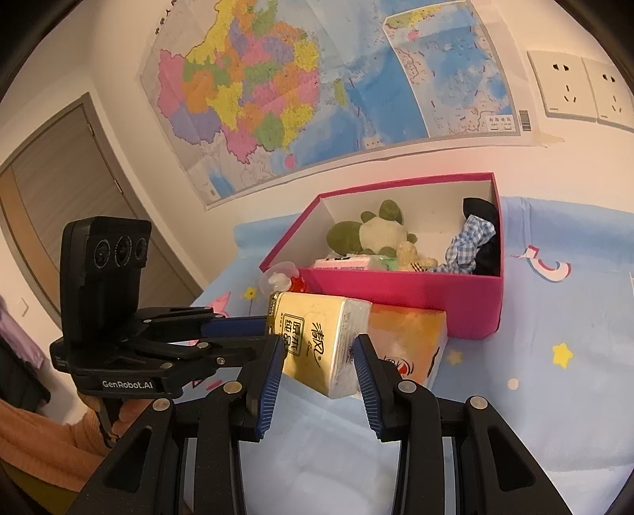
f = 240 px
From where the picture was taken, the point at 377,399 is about 7.3 cm away.
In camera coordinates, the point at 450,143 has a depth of 25.4 cm.
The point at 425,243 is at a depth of 32.6 cm.
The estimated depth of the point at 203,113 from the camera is 45.7 cm.
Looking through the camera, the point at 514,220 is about 23.9 cm away.
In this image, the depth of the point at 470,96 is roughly 19.0 cm.
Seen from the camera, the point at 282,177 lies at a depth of 48.0 cm.
